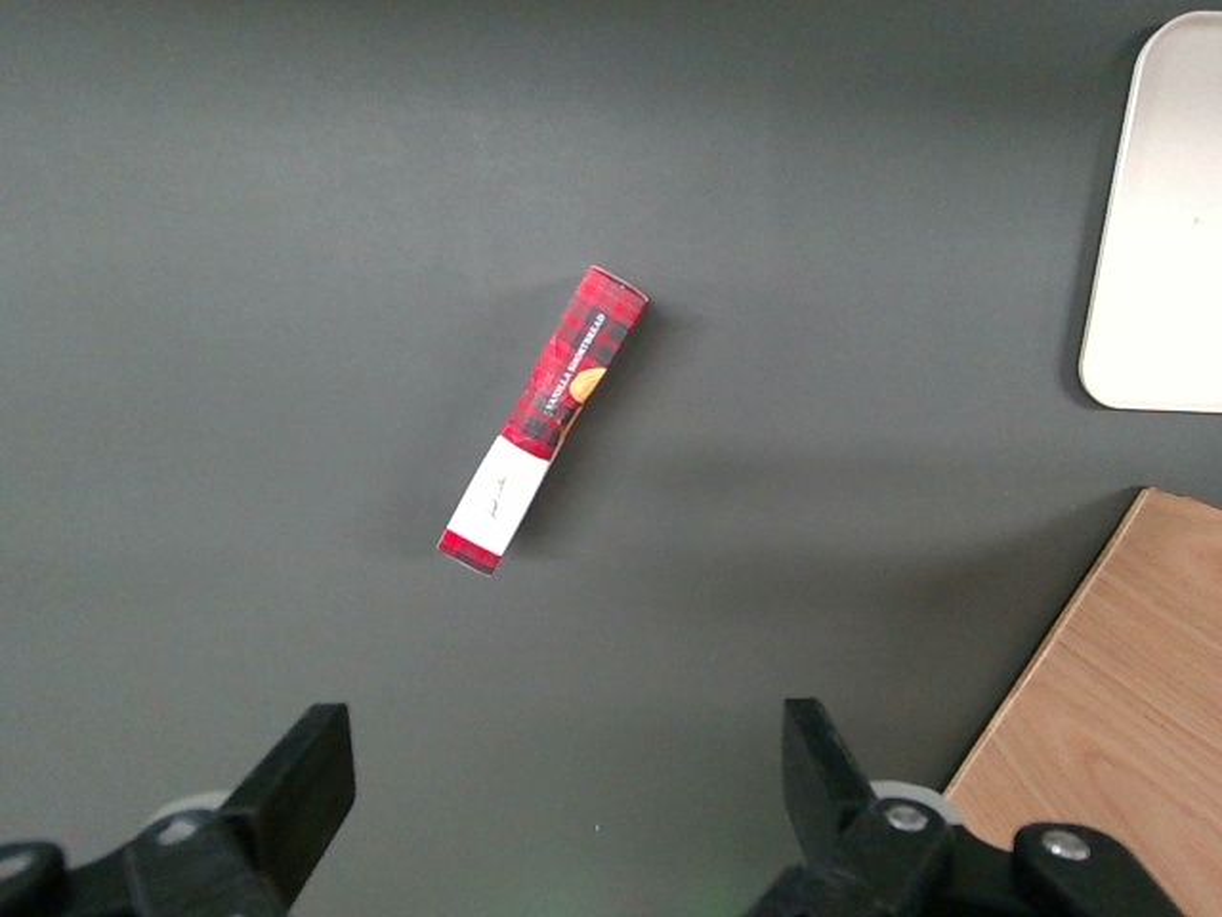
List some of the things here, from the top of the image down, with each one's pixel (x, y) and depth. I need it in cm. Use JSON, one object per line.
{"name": "red plaid box", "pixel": [604, 308], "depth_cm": 46.5}
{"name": "white tray", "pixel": [1154, 341], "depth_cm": 55.2}
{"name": "wooden board", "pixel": [1114, 725], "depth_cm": 51.4}

